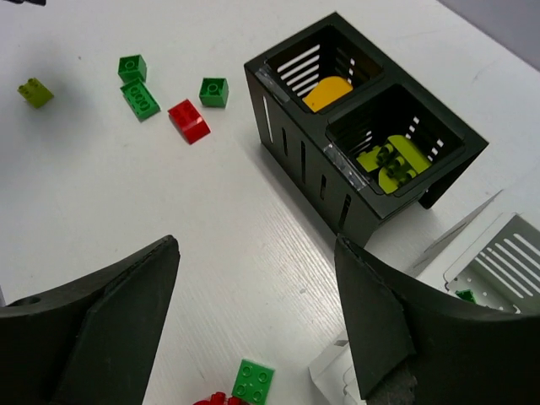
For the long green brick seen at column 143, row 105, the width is 3.2cm.
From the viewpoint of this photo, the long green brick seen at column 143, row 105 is 45.6cm away.
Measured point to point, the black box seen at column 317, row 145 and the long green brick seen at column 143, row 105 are 30.2cm apart.
